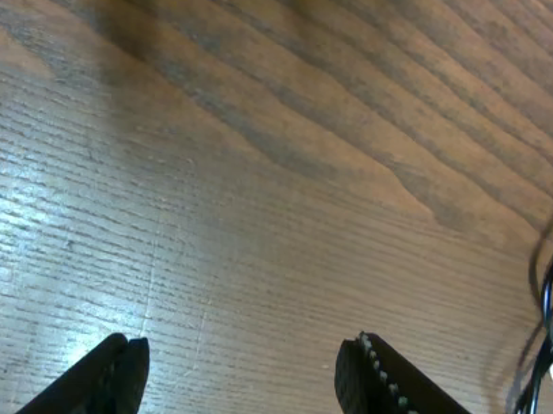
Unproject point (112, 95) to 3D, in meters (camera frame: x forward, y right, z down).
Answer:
(0.139, -0.054, -0.036)

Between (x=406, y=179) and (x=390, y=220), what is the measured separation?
1.9cm

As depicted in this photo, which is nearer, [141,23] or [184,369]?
[141,23]

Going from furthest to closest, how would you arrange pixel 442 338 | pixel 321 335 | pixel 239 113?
pixel 442 338, pixel 321 335, pixel 239 113

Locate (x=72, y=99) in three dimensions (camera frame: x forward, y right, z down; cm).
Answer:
(13.6, -6.5, -3.4)

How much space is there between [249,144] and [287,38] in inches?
1.52

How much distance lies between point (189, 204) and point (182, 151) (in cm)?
2.0

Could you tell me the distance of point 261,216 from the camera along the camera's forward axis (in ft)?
0.57

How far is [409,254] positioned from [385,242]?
0.01m

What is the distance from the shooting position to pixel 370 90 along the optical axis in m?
0.17

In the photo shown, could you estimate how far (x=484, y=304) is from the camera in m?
0.23

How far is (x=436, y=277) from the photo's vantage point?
21.5 centimetres

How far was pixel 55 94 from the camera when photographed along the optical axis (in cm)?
13.4

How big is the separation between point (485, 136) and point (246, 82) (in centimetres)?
10.8

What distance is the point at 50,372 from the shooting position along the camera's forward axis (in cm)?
16.9

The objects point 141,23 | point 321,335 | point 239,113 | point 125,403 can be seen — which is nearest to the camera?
point 125,403

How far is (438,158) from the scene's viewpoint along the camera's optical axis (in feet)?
0.62

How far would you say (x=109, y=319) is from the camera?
16.9 centimetres

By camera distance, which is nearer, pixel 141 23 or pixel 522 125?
pixel 141 23

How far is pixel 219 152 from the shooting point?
0.16 meters

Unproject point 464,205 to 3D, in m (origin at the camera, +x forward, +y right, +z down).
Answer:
(0.203, 0.083, -0.001)

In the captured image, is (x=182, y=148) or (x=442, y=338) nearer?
(x=182, y=148)

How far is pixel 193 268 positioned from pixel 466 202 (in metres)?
0.12
